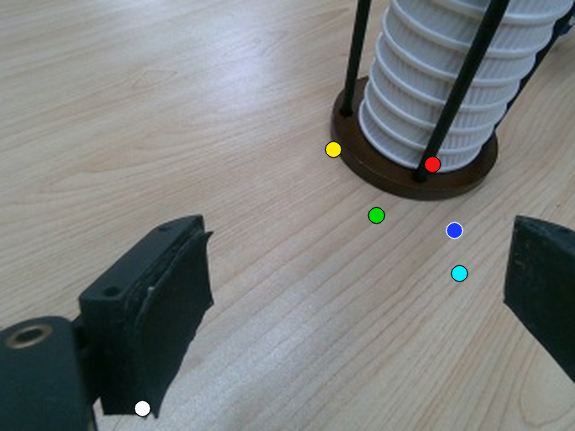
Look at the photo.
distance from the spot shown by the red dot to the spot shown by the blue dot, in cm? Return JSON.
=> {"result_cm": 3.9}
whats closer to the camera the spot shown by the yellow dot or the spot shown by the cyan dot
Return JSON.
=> {"result": "spot shown by the cyan dot"}
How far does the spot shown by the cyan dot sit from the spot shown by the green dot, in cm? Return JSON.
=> {"result_cm": 5.2}
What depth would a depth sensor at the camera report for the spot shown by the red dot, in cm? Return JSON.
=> {"result_cm": 21.2}
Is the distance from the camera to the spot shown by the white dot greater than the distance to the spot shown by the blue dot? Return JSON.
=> {"result": false}
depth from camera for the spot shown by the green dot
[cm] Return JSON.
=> {"result_cm": 21.0}
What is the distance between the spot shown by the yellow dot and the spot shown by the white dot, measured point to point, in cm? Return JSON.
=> {"result_cm": 19.2}
